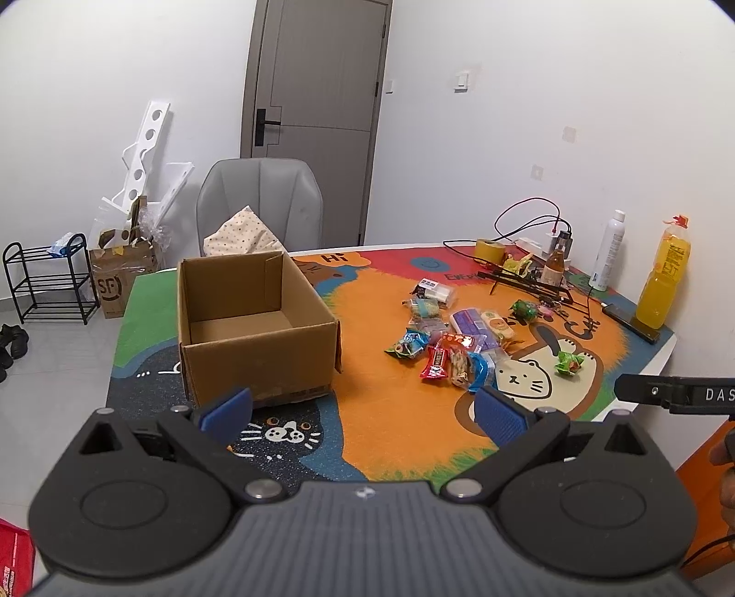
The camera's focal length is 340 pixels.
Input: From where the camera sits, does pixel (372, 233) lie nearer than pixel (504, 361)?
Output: no
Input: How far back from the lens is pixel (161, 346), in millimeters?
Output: roughly 411mm
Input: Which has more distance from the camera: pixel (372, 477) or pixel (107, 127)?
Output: pixel (107, 127)
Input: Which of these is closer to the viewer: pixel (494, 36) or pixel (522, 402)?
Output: pixel (522, 402)
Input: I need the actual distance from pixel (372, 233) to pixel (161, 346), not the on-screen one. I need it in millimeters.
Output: roughly 2013mm
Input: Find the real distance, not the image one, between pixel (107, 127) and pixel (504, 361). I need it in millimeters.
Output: roughly 2195mm
